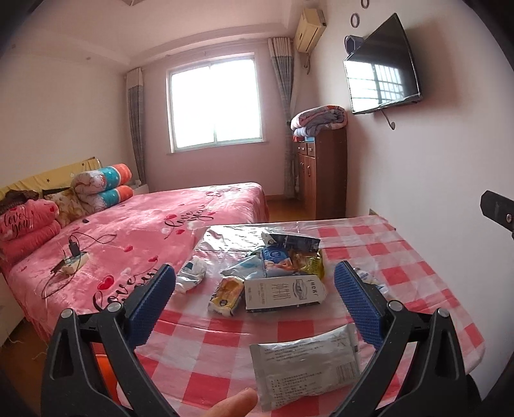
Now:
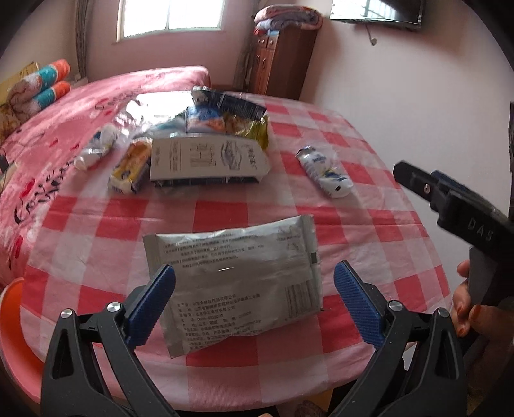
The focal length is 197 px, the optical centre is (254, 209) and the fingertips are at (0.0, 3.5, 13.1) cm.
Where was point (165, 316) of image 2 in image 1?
[261, 387]
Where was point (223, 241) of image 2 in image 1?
[300, 346]
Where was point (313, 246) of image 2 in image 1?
[355, 342]
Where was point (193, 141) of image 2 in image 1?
[274, 282]
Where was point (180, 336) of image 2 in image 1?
[270, 399]
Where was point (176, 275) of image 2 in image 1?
[272, 365]
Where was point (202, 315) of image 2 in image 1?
[286, 385]
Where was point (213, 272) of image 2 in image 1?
[294, 362]
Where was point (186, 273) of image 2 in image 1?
[278, 364]
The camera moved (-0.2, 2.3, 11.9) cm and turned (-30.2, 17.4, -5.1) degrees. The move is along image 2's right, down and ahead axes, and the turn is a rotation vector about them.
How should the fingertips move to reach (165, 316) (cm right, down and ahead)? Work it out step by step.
Match in image 1: (261, 387)
Lens distortion: too large to triangulate
Depth ≈ 11.6 cm
Right of the camera ≈ -6.3 cm
Down from the camera ≈ 7.6 cm
From the fingertips = (right, down, depth) − fingertips = (-6.3, 7.6, 11.6) − (0.0, 3.5, 13.1) = (-6.3, 4.1, -1.5) cm
Would the fingertips close on that exact spot? no
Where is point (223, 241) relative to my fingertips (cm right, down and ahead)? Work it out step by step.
Match in image 1: (300, 346)
Lens distortion: too large to triangulate
Depth ≈ 13.8 cm
Right of the camera = (x − centre x) × depth ÷ focal length = (223 − 254) × 13.8 ÷ 197 = -2.2 cm
Down from the camera = (y − centre y) × depth ÷ focal length = (241 − 209) × 13.8 ÷ 197 = 2.2 cm
From the fingertips = (right, down, depth) − fingertips = (-2.2, 2.2, 13.8) − (0.0, 3.5, 13.1) = (-2.2, -1.3, 0.7) cm
Would the fingertips close on that exact spot? maybe
